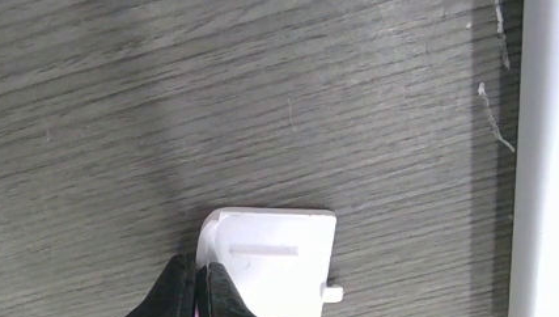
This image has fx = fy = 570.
Between the spot at [431, 85] and the spot at [471, 309], the one more in the foreground is the spot at [431, 85].
The range from the camera to the spot at [68, 240] is 5.5 inches.
By my estimate, the spot at [292, 242] is 5.8 inches from the camera.
The estimated depth of the spot at [393, 39] from the camera is 5.3 inches.
The image puts the spot at [51, 267] at a depth of 5.6 inches.
The direct distance between the spot at [496, 43] and the spot at [51, 267] works out to 4.8 inches.
The spot at [496, 43] appears at a camera distance of 5.4 inches.
